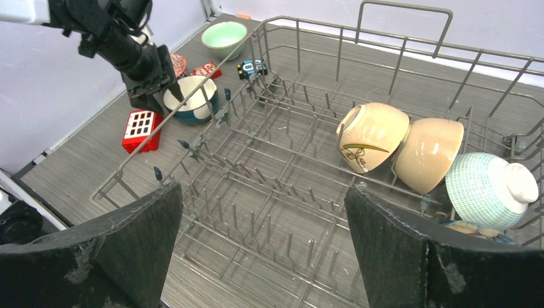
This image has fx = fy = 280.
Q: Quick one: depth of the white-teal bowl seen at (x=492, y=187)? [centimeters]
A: Approx. 33.0 centimeters
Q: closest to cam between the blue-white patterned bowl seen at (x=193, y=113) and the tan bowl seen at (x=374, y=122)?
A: The tan bowl
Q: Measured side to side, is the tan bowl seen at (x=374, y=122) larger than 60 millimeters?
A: Yep
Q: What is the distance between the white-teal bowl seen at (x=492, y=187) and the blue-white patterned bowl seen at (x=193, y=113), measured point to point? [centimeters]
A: Approx. 49.6 centimeters
